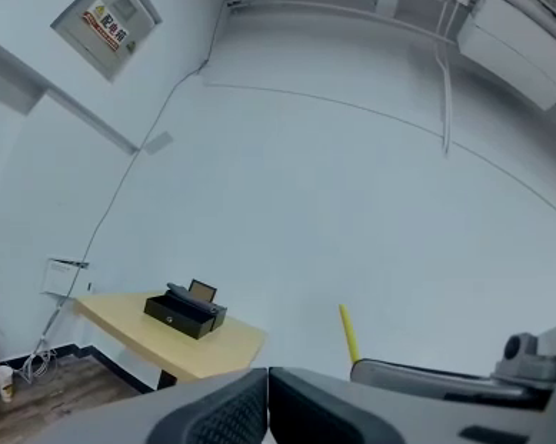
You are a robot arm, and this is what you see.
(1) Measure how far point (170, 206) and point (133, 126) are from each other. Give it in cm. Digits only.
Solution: 55.1
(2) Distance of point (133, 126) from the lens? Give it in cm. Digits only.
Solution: 111.9
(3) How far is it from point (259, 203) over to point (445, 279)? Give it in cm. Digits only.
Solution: 105.0
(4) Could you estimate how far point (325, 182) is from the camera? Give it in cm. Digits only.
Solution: 113.5
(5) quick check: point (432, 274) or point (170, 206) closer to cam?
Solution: point (432, 274)
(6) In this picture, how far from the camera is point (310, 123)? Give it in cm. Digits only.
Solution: 123.6
